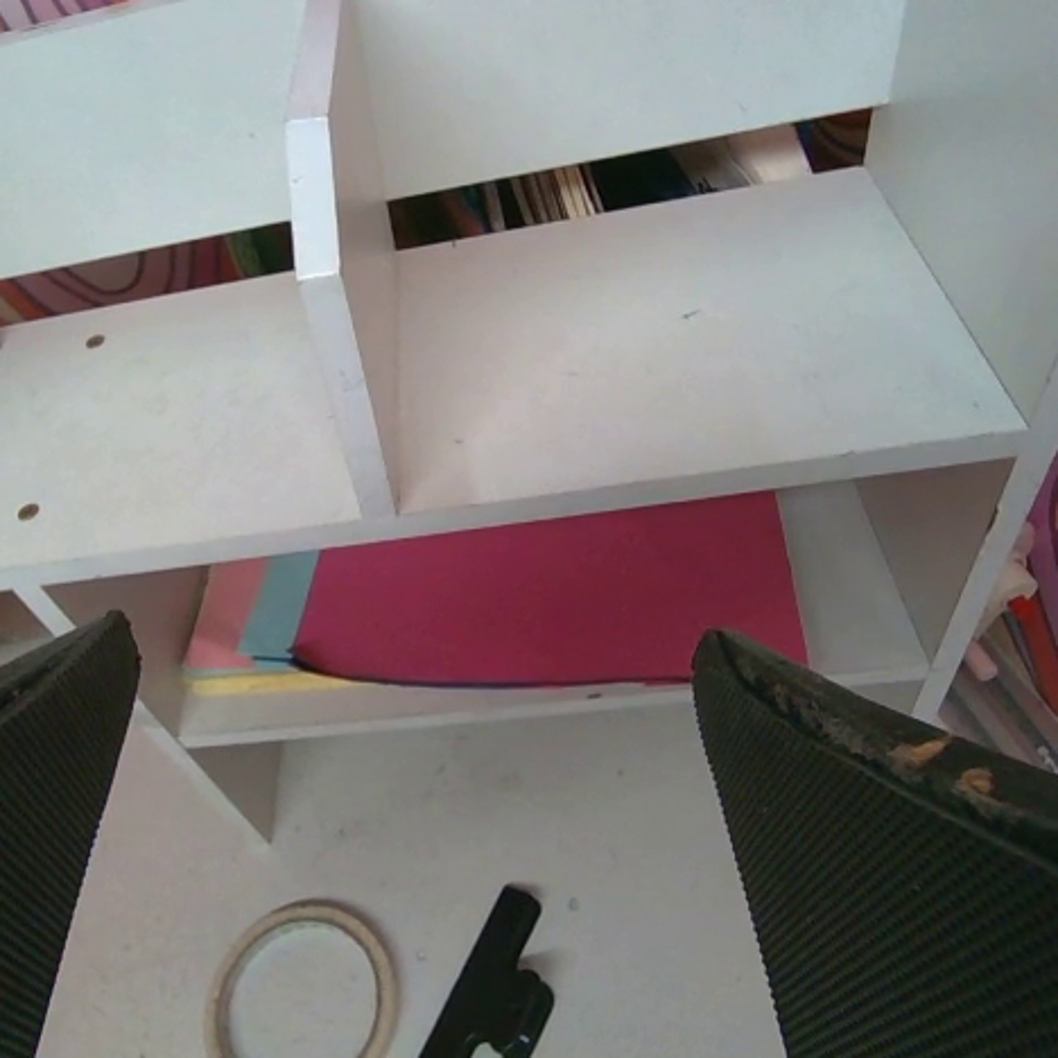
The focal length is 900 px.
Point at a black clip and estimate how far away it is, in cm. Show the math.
Position in the image: (498, 1004)
Endpoints: (459, 975), (546, 1019)
Size in pixels = sqrt((546 - 459)**2 + (1019 - 975)**2) = 97 px
True size ~ 4.3 cm
Depth = focal length * true size / size in pixels = 900 * 4.3 / 97 = 39.9 cm
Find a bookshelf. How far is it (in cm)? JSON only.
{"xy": [864, 342], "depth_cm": 28.1}
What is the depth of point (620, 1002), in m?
0.399
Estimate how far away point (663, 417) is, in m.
0.280
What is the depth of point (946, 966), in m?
0.079
